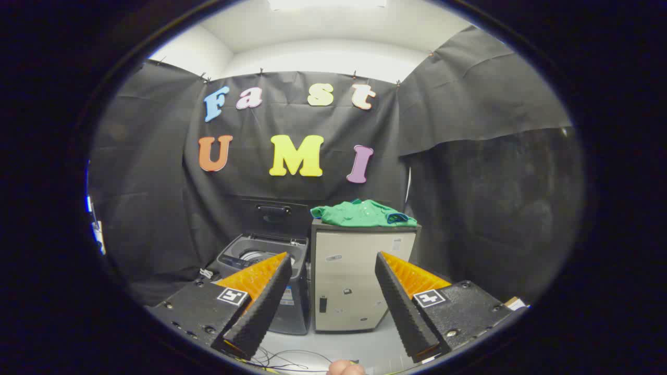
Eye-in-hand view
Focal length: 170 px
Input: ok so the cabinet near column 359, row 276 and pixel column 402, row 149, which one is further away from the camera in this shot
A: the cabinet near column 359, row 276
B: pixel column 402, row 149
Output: B
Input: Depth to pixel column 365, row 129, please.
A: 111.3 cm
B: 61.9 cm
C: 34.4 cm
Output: A
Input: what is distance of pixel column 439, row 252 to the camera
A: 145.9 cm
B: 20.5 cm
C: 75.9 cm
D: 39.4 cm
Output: C
